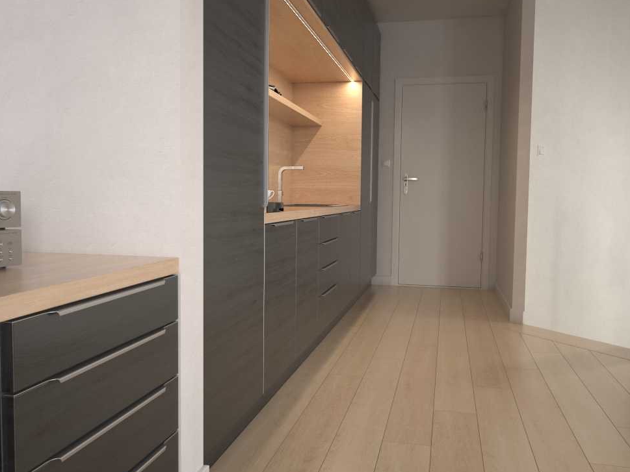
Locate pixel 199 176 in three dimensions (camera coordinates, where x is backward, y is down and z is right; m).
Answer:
(-1.67, -0.17, -0.34)

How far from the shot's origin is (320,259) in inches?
131

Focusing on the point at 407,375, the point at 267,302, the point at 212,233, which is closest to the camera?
the point at 212,233

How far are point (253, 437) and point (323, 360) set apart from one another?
1077 mm

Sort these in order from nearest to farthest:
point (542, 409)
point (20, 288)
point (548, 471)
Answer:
1. point (20, 288)
2. point (548, 471)
3. point (542, 409)

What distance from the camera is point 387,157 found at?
19.6 ft

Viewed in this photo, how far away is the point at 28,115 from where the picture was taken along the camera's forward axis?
1646mm

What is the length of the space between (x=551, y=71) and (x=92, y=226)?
3706mm

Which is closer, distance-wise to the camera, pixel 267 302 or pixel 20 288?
pixel 20 288

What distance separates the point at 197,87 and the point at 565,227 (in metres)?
3.60

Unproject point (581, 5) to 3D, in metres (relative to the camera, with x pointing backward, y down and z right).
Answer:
(-4.36, -1.74, 2.01)

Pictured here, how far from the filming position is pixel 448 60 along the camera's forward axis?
5768 mm

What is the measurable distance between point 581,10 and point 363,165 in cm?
203

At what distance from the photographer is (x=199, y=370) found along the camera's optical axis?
5.62 ft

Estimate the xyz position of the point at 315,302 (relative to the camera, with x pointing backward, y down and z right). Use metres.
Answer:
(-3.23, 0.37, 0.00)

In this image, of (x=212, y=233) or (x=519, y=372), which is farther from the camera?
(x=519, y=372)

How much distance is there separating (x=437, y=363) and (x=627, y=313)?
264cm

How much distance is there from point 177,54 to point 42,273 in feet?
2.22

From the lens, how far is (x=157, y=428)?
1.48 metres

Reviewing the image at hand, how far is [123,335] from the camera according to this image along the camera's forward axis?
131 cm

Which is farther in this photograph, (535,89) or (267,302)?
(535,89)

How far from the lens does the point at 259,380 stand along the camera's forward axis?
228 centimetres

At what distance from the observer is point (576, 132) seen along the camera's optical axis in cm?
443
